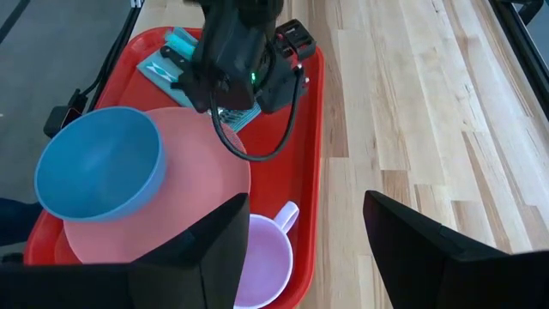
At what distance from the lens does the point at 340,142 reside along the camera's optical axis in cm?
42.5

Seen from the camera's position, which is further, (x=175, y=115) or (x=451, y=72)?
(x=451, y=72)

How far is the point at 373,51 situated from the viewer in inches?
20.02

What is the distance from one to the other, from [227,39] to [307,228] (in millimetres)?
240

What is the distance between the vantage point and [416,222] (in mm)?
76

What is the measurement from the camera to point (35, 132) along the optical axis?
1.48 metres

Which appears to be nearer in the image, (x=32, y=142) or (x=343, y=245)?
(x=343, y=245)

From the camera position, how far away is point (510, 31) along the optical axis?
1.694ft

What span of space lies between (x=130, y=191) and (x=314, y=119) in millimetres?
275

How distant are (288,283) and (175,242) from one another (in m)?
0.29

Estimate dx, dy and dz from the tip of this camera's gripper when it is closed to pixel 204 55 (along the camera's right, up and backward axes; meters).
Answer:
(-0.068, 0.094, -0.101)

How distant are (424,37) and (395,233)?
560 mm

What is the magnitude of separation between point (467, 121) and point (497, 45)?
0.637ft

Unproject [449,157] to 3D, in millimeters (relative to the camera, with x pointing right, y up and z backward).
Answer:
(251, -4, -410)

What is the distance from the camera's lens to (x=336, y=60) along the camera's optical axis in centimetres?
50.0

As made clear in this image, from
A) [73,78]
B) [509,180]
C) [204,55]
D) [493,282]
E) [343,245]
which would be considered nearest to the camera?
[493,282]

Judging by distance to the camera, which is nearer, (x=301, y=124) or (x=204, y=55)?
(x=204, y=55)

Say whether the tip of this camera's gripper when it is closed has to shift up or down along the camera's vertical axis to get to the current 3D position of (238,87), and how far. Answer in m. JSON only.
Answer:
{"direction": "up", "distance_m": 0.074}

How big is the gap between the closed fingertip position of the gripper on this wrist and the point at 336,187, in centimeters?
29.2

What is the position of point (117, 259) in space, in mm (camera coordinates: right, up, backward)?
(-205, -133, -349)

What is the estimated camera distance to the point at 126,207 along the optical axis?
0.30 meters

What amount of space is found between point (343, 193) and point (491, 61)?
0.38 metres

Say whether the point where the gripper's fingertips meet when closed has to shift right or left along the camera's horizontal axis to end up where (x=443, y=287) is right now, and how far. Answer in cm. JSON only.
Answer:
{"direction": "right", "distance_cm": 2.6}

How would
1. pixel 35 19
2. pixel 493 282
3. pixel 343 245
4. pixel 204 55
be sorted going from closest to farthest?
pixel 493 282, pixel 204 55, pixel 343 245, pixel 35 19

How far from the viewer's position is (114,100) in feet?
1.50

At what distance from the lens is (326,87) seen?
47.2 centimetres

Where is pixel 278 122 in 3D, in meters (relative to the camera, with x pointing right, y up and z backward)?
(-0.003, 0.051, -0.440)
